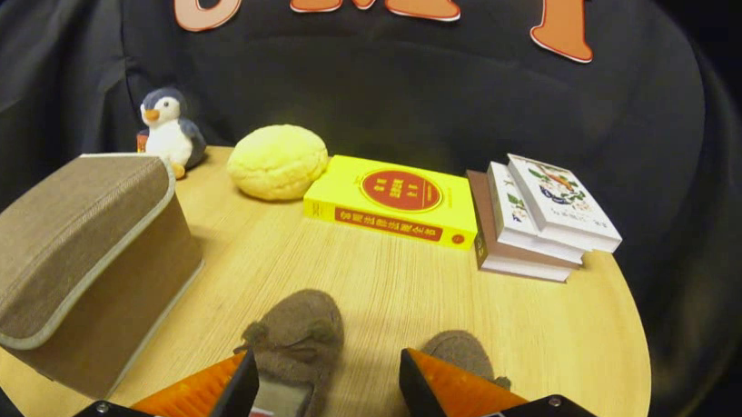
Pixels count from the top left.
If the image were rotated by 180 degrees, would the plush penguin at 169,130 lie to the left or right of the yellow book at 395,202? right
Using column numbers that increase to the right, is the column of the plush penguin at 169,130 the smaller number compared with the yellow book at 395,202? yes
